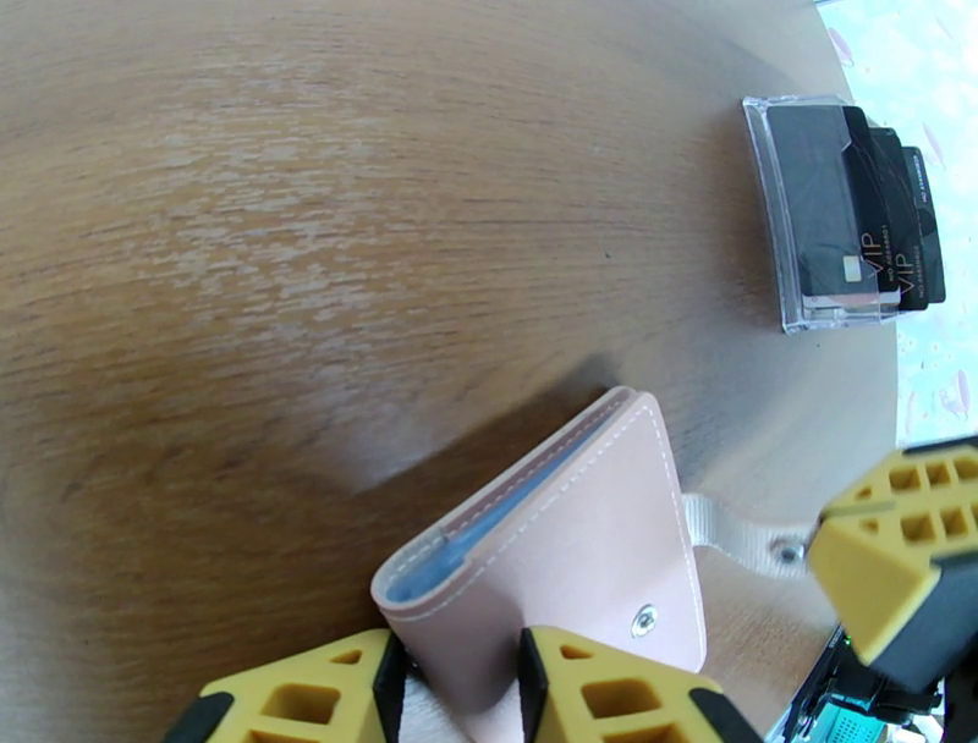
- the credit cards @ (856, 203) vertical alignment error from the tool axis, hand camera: up by 81 millimeters
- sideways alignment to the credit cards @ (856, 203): right by 156 millimeters
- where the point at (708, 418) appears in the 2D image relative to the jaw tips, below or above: above
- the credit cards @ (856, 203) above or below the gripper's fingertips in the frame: above
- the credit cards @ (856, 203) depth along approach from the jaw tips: 110 millimeters
